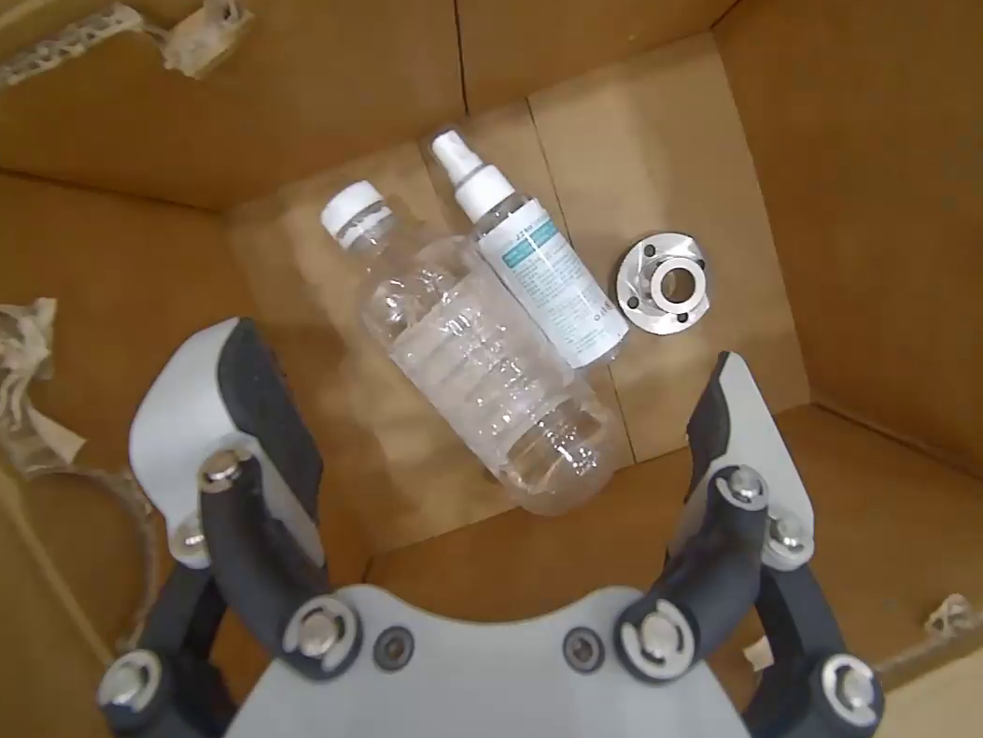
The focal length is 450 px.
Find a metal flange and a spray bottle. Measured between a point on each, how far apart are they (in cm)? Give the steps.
Metal flange: at (663, 286), depth ≈ 24.9 cm
Spray bottle: at (537, 276), depth ≈ 21.5 cm
Offset in the image plane ≈ 7.4 cm
Depth offset = 24.9 - 21.5 = 3.4 cm
Straight-line distance = √(offset in the image plane² + depth offset²) = √(7.4² + 3.4²) = 8.1 cm
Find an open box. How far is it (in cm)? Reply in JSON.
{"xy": [845, 70], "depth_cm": 16.7}
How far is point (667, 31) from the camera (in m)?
0.22
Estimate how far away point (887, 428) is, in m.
0.21
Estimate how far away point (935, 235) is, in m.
0.15
